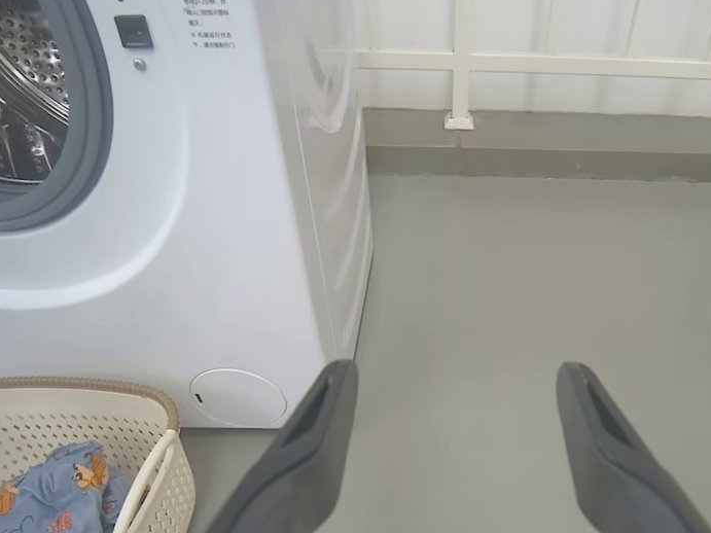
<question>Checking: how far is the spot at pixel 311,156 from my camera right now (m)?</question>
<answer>0.505 m</answer>
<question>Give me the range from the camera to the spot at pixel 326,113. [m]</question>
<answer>0.577 m</answer>
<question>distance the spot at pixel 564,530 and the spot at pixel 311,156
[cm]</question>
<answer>47.2 cm</answer>
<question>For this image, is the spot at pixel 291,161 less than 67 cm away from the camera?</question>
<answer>yes</answer>
